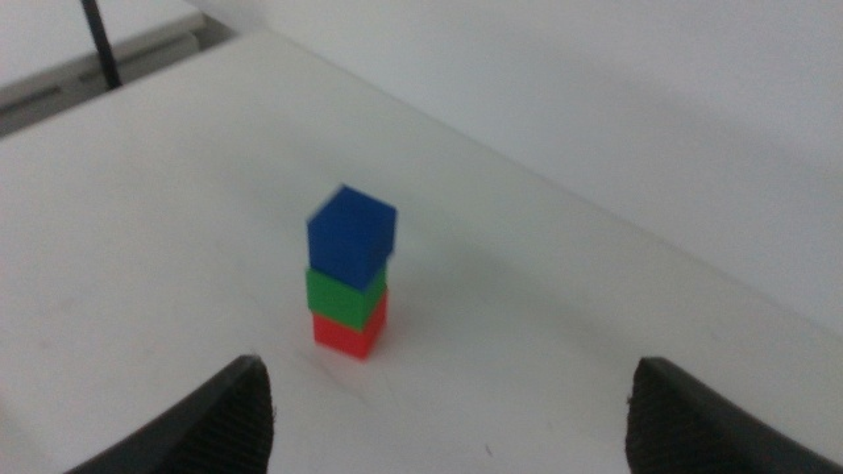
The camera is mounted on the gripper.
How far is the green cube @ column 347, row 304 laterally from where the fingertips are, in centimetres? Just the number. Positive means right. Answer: -6.8
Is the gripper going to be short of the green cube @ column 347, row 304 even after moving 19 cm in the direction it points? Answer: Yes
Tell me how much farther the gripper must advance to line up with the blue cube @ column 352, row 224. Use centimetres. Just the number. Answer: 31.7
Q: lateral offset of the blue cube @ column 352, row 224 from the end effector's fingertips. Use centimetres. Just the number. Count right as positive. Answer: -6.0
